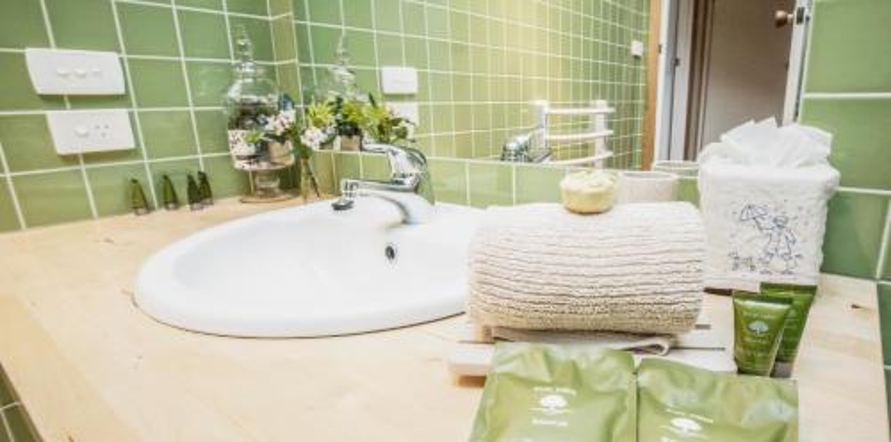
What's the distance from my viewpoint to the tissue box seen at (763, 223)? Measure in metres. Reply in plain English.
The tissue box seen at (763, 223) has a depth from the camera of 0.479 metres.
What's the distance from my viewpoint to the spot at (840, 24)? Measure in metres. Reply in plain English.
The spot at (840, 24) has a depth from the camera of 0.497 metres.
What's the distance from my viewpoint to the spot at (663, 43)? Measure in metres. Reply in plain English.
The spot at (663, 43) has a depth from the camera of 0.597 metres.
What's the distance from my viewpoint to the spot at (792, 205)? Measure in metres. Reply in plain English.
The spot at (792, 205) has a depth from the camera of 0.468 metres.
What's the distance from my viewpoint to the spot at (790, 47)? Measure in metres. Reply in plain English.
The spot at (790, 47) has a depth from the camera of 0.522 metres.
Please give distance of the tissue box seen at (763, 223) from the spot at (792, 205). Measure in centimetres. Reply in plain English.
The vector from the tissue box seen at (763, 223) to the spot at (792, 205) has a length of 2.6 centimetres.
